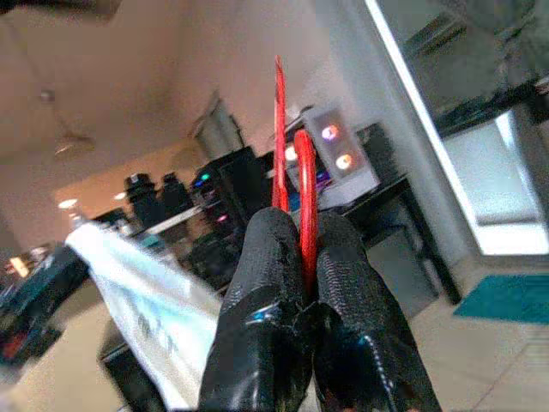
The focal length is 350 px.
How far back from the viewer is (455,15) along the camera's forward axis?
1.018 metres

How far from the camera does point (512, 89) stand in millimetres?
440

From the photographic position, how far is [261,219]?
8.0 cm

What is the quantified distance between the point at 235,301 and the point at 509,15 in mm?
1229

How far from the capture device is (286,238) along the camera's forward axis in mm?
74

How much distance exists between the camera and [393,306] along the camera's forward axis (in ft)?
0.213

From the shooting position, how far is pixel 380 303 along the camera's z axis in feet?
0.204

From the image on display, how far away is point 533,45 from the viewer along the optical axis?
939 millimetres

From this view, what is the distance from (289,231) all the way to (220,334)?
1.03 inches

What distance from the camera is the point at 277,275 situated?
65mm

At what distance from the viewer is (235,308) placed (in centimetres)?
6.2

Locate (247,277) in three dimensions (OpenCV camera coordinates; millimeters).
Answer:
(-6, 14, 66)

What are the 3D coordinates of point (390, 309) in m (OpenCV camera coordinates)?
(0.021, 0.019, 0.063)

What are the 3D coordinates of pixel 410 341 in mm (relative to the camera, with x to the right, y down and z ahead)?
(25, 26, 64)

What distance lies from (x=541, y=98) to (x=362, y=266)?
48.3cm
